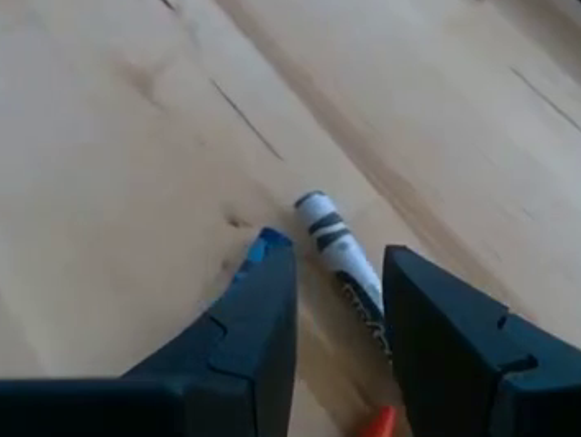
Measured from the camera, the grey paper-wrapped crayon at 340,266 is 12 centimeters away.
